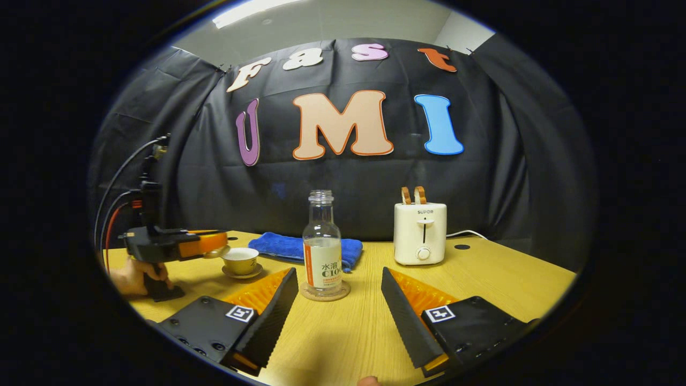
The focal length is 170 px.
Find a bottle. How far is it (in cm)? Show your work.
Position in the image: (322, 232)
Edge pixels: (303, 244), (340, 242)
Size in pixels = sqrt((340 - 303)^2 + (244 - 242)^2) = 37 px
Actual size: about 6.1 cm
Distance = focal length * actual size / size in pixels = 170 * 6.1 / 37 = 28.0 cm
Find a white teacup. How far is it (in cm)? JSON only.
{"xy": [239, 259], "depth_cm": 28.4}
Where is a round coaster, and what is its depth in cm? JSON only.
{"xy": [344, 292], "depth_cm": 27.9}
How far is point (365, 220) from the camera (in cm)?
63.6
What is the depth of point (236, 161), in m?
0.67
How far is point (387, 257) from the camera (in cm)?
47.2
